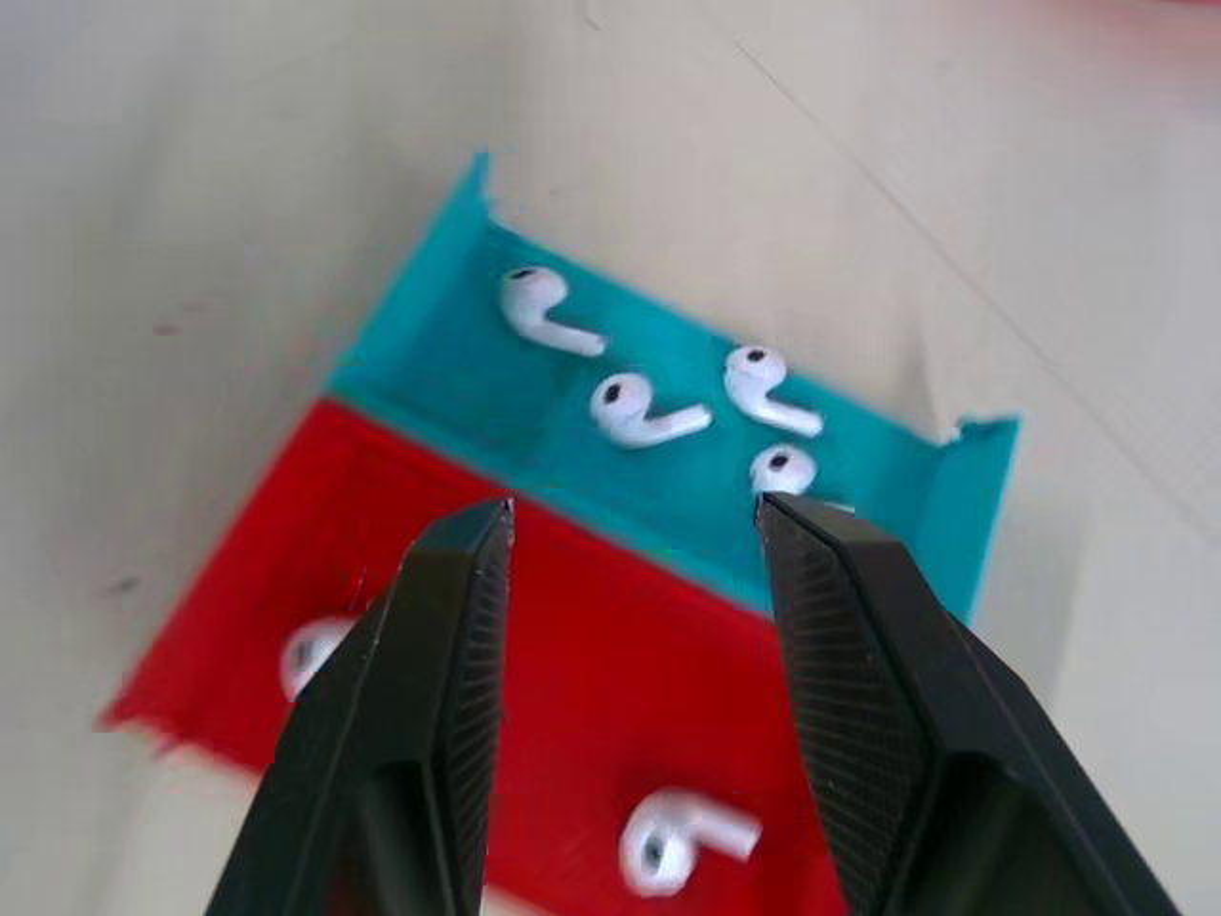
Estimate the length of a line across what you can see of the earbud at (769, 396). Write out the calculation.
Actual span ~ 2.8 cm
Endpoints: (738, 350), (792, 431)
Apparent span = sqrt((792 - 738)**2 + (431 - 350)**2) = 97 px
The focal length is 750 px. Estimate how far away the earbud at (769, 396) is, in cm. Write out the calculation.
Distance = focal length * actual span / apparent span = 750 * 2.8 / 97 = 21.6 cm
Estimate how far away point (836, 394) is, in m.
0.228
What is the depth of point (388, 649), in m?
0.067
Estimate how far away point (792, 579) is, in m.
0.088
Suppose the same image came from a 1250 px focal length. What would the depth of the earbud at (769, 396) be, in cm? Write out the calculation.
Distance = focal length * actual span / apparent span = 1250 * 2.8 / 97 = 36.1 cm
